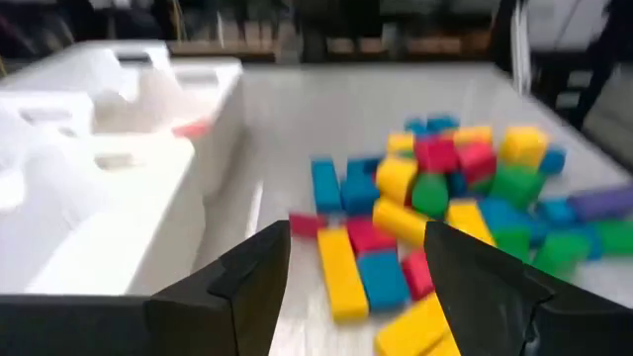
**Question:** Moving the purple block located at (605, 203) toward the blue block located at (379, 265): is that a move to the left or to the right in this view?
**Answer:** left

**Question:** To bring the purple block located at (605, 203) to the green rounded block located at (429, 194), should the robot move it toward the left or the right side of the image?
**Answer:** left

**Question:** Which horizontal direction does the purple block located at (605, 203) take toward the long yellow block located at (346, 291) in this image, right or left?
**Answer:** left

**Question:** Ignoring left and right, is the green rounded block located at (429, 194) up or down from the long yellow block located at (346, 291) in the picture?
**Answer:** up

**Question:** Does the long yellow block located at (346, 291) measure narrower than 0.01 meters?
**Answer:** No

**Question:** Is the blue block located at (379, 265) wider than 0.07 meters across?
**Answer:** No

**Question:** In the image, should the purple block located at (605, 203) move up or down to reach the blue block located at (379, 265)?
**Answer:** down

